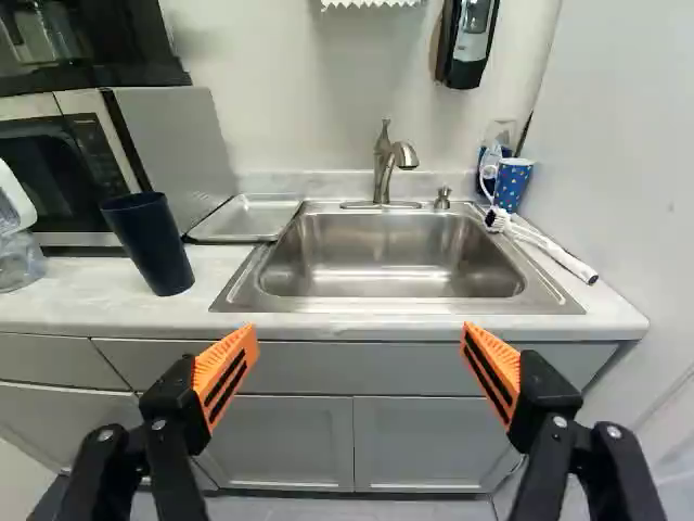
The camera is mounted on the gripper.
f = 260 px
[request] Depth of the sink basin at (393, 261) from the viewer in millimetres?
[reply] 856 millimeters.
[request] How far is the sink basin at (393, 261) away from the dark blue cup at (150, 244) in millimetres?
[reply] 633 millimeters.
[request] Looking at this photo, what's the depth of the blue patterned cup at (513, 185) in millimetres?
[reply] 715 millimeters.
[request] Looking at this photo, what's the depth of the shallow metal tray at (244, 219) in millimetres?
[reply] 746 millimeters.
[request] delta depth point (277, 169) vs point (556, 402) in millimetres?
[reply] 758 millimeters.
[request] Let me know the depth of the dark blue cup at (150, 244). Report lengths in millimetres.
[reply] 410 millimeters.
